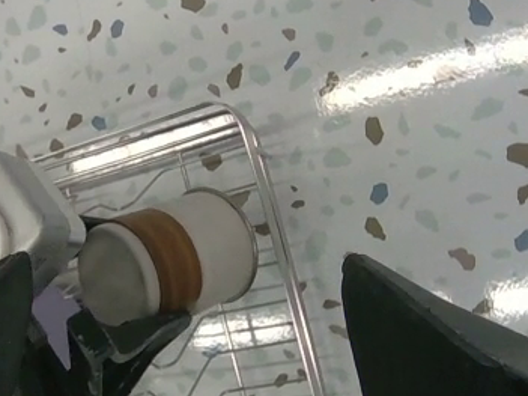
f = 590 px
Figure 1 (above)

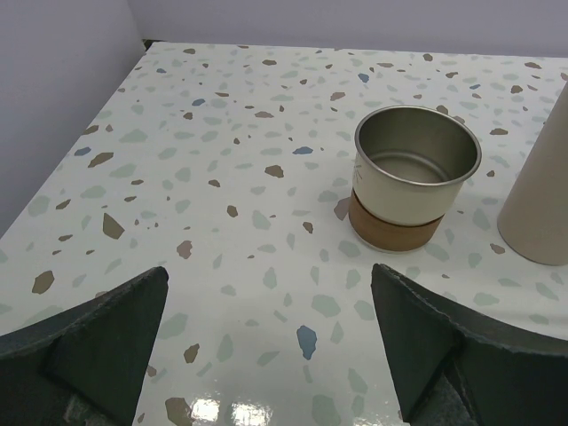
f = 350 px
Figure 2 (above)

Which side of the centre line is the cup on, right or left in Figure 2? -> right
